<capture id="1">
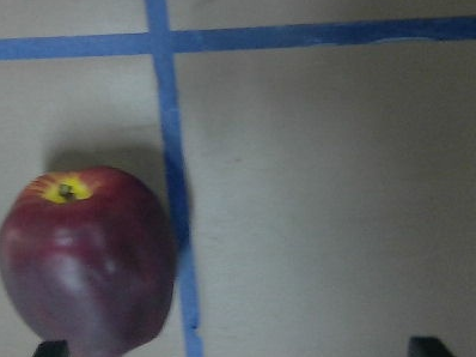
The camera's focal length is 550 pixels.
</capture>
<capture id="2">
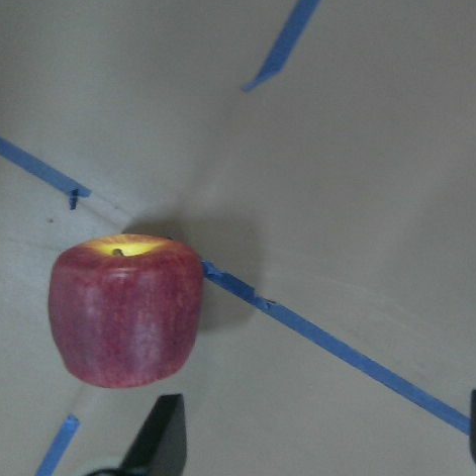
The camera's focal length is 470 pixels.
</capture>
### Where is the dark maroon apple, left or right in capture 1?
left

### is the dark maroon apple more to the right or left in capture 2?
left

